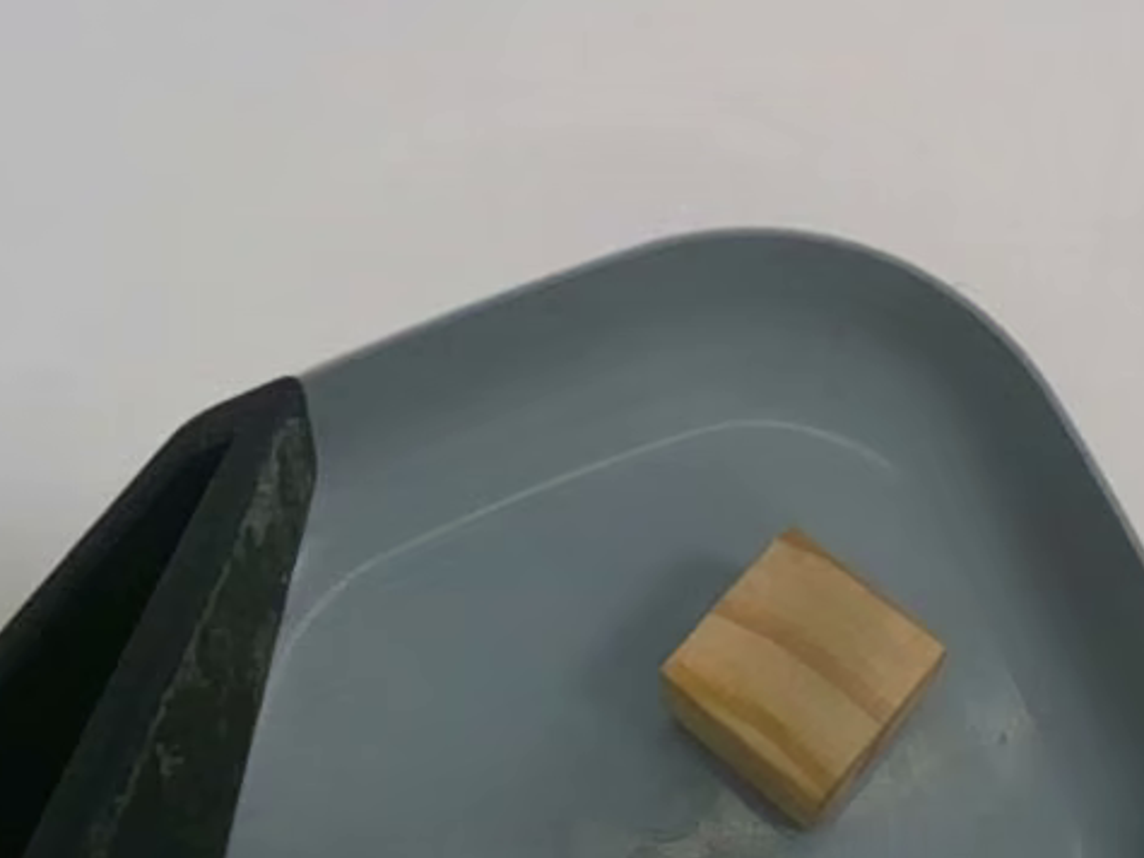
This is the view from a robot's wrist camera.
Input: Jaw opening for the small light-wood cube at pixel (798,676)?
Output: The small light-wood cube at pixel (798,676) is roughly 1.1 inches across.
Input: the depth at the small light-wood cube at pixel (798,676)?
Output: From the viewpoint of this photo, the small light-wood cube at pixel (798,676) is 7.6 inches away.
